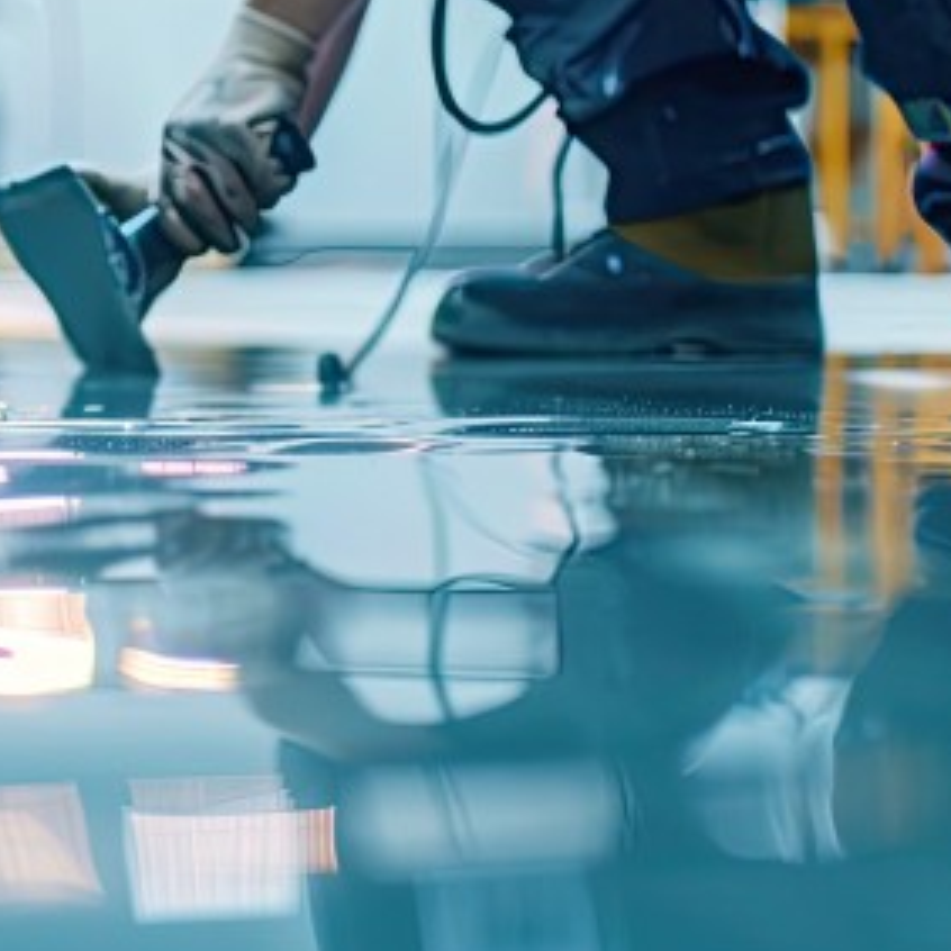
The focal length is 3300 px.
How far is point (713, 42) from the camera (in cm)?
259.5
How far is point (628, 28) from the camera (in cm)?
259.5
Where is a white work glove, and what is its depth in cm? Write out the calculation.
Position in the image: (234, 136)
Endpoints: (190, 251), (278, 21)
Size in pixels = sqrt((278 - 190)**2 + (251 - 21)**2) = 246 px
True size ~ 17.3 cm
Depth = focal length * true size / size in pixels = 3300 * 17.3 / 246 = 232.1 cm
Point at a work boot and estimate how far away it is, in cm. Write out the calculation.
Position in the image: (655, 291)
Endpoints: (436, 322), (814, 268)
Size in pixels = sqrt((814 - 436)**2 + (322 - 268)**2) = 382 px
True size ~ 30.1 cm
Depth = focal length * true size / size in pixels = 3300 * 30.1 / 382 = 260.0 cm
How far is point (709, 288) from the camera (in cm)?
260.7
